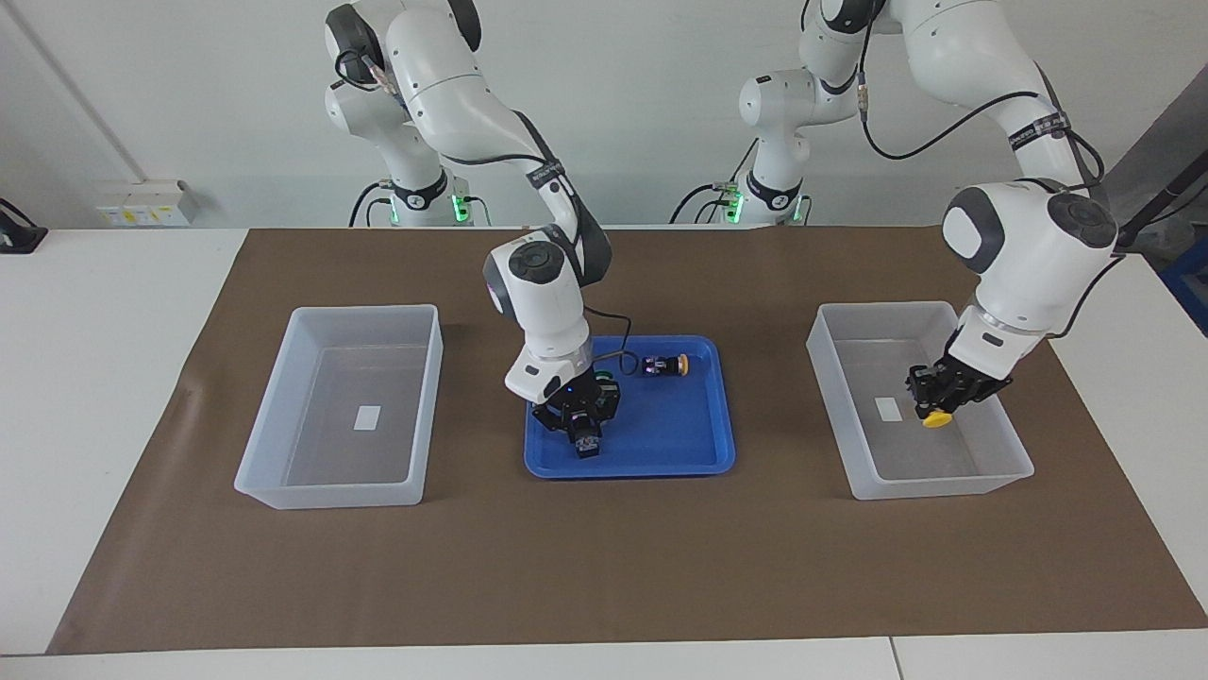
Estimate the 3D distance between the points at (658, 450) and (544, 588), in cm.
27.4
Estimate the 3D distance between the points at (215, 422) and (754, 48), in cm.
154.3
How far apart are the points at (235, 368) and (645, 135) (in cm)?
129.7
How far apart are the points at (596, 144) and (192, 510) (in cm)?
141.7
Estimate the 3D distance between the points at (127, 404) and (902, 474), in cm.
128.3
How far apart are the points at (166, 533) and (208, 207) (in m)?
1.479
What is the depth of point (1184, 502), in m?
0.927
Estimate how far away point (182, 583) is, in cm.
81.0
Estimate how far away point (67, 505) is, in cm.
87.1
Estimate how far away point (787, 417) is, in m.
0.987
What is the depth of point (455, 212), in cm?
135.9
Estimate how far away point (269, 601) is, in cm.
79.9
